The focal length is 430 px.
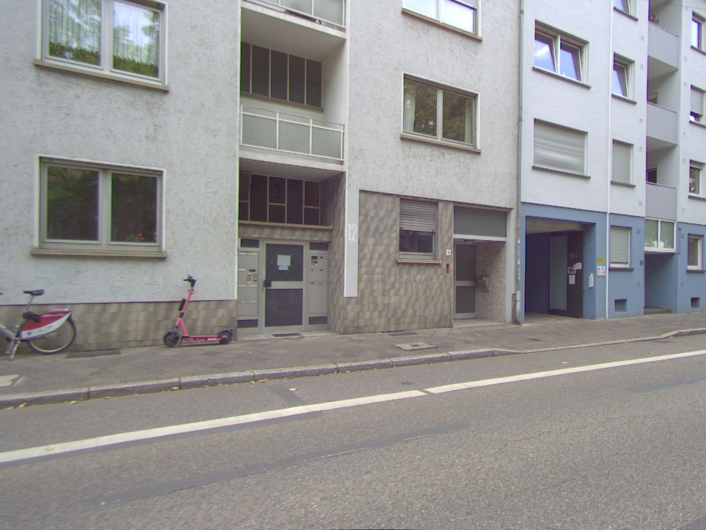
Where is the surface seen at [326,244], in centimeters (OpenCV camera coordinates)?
(-62, -45, 1027)

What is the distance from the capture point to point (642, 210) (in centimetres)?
1498

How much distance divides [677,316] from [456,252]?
766cm

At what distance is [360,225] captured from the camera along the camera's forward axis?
32.4ft

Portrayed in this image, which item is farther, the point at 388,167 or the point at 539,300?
the point at 539,300

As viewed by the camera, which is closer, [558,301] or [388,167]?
[388,167]

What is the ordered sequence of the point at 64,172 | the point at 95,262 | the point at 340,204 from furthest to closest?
the point at 64,172 > the point at 340,204 > the point at 95,262

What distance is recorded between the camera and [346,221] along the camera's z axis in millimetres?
9669

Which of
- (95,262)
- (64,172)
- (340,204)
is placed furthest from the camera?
(64,172)

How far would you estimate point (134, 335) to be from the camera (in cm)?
780

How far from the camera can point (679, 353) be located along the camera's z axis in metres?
8.14

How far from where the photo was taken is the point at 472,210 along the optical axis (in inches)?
455

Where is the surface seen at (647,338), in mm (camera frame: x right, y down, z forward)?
(7191, 1740, 10206)

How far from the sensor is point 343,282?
9679 mm

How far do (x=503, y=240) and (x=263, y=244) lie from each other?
6.68m

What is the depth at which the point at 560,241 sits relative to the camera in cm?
1467

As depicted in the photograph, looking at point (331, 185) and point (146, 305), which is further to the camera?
point (331, 185)

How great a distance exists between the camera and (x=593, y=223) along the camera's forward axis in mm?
13711

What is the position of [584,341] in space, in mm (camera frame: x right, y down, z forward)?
(5458, 1733, 9913)

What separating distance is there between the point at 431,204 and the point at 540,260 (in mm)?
6827

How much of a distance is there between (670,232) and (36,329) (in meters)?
19.3

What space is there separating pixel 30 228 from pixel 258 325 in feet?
14.1

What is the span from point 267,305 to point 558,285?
9.99m
